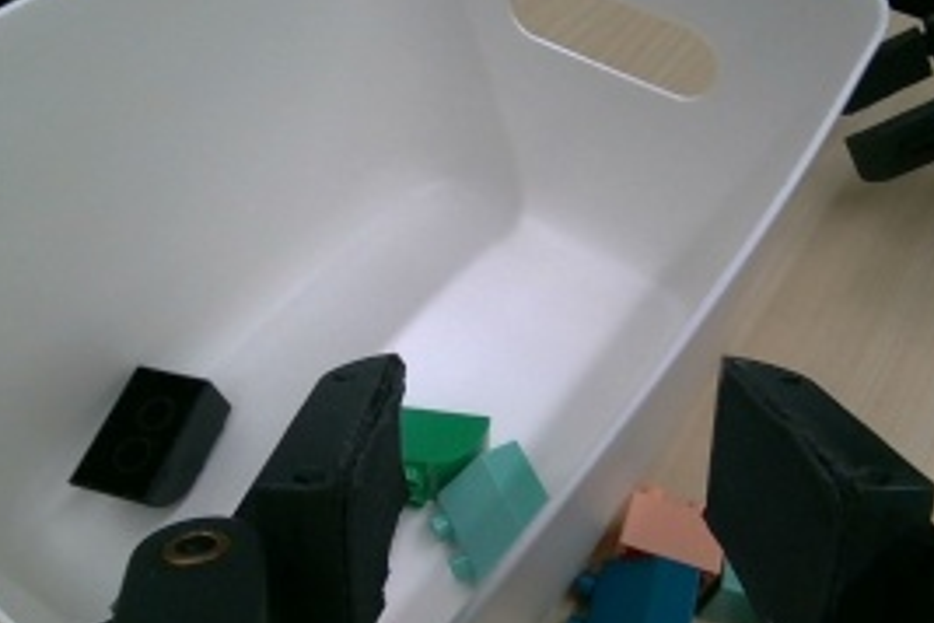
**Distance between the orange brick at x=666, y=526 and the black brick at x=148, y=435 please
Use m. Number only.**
0.175

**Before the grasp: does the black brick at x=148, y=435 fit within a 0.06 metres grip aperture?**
yes

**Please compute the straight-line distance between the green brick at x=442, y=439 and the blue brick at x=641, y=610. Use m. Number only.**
0.084

